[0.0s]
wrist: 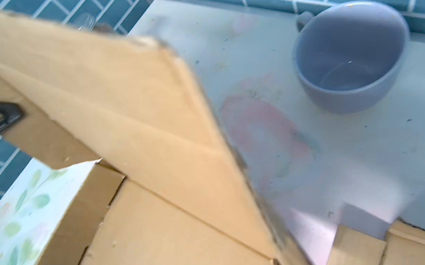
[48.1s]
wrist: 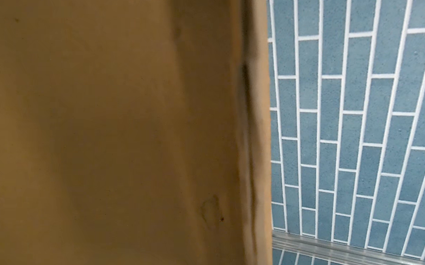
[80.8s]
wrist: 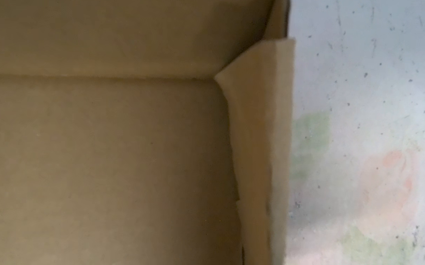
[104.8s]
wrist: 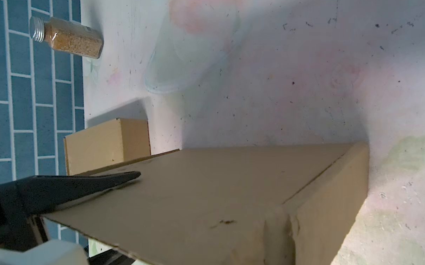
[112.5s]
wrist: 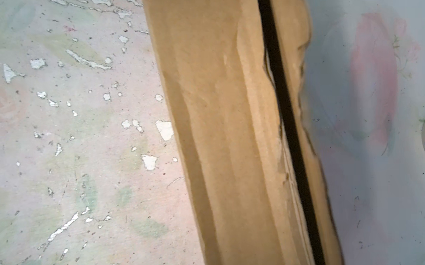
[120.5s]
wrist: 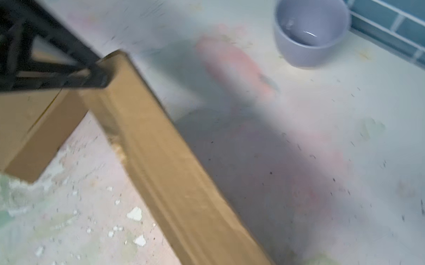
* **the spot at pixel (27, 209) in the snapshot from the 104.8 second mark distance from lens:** 0.176 m
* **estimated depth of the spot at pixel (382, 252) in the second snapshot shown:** 0.513 m
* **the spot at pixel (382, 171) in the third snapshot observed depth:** 0.112 m
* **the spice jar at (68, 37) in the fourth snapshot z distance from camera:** 0.579 m
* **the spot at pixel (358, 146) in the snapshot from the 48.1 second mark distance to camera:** 0.430 m
